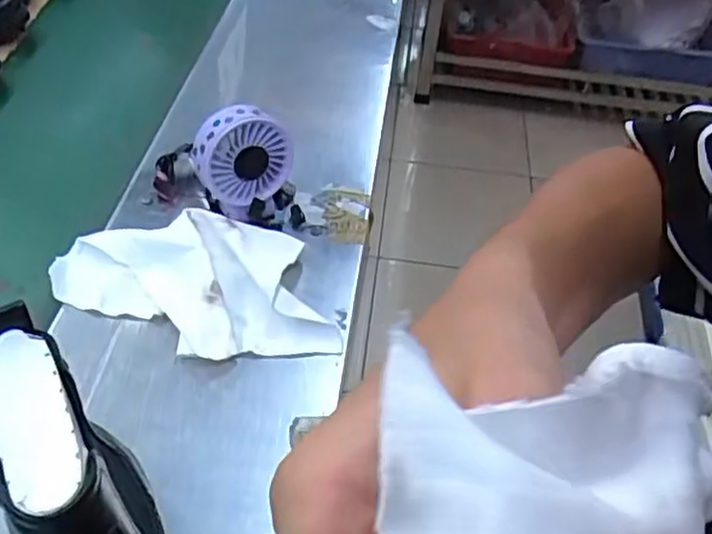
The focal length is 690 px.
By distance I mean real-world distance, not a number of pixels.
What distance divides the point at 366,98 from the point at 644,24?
1.562 m

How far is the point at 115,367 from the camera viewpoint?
1.670 ft

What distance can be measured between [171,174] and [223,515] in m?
0.339

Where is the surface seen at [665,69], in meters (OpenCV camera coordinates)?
(0.903, -0.577, 2.009)

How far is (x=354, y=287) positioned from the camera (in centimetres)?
58.9

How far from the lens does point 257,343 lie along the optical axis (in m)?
0.533

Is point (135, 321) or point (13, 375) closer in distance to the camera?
point (13, 375)

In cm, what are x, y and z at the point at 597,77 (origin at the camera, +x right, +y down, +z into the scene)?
(69.3, -54.2, 197.3)

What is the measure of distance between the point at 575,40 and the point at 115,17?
1439mm

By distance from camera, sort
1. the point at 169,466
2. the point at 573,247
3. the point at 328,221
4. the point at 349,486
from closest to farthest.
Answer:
the point at 349,486 < the point at 573,247 < the point at 169,466 < the point at 328,221

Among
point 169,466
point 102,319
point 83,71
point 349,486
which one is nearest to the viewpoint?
point 349,486

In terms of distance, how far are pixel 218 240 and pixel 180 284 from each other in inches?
2.18

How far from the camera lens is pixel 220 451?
469 millimetres

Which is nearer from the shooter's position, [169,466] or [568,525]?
[568,525]

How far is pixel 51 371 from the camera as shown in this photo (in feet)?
1.084

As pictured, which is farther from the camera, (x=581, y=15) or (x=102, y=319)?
(x=581, y=15)

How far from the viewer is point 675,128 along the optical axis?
36.3 centimetres

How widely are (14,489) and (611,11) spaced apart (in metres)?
2.206

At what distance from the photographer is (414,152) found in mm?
2017

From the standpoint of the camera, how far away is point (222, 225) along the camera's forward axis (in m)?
0.579

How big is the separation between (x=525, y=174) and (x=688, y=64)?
58.1 cm

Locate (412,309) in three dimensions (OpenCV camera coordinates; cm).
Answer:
(12.6, 9.4, 152.8)

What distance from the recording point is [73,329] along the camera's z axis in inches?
21.04
